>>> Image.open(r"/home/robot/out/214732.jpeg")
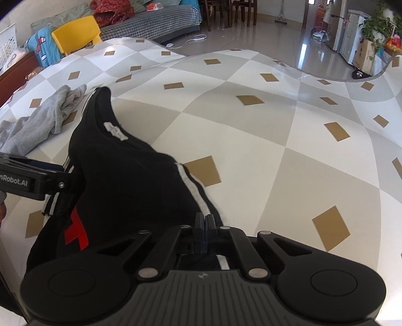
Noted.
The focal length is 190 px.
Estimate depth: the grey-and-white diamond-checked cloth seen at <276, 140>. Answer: roughly 10.0 inches
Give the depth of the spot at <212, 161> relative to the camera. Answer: roughly 9.4 inches
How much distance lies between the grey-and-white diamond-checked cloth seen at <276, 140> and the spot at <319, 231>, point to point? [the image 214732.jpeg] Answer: roughly 5.6 inches
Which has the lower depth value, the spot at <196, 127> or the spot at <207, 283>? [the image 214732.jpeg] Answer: the spot at <207, 283>
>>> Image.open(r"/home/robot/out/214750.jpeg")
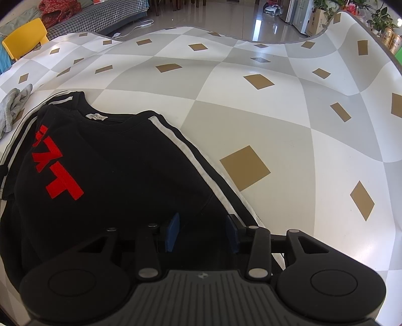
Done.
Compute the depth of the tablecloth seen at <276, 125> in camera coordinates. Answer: roughly 9.3 inches
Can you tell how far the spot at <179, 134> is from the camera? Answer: roughly 8.4 inches
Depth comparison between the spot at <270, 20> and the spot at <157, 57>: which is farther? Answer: the spot at <270, 20>
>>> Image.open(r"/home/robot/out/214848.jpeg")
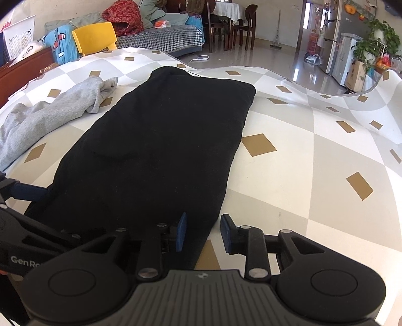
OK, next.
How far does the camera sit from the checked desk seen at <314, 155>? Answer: roughly 9.8 inches
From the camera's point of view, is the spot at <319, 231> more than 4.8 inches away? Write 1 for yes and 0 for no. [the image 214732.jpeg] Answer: 1
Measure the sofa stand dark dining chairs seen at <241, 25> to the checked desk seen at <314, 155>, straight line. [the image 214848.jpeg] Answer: roughly 119.8 inches
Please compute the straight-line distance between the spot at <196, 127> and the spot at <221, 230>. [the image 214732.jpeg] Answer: roughly 7.9 inches
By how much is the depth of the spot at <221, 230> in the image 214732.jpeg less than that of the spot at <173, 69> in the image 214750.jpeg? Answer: 8.2 inches
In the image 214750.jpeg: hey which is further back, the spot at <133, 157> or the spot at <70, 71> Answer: the spot at <70, 71>
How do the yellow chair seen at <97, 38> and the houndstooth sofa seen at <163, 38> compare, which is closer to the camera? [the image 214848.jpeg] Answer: the yellow chair
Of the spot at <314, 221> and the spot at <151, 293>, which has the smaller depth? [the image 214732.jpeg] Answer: the spot at <151, 293>
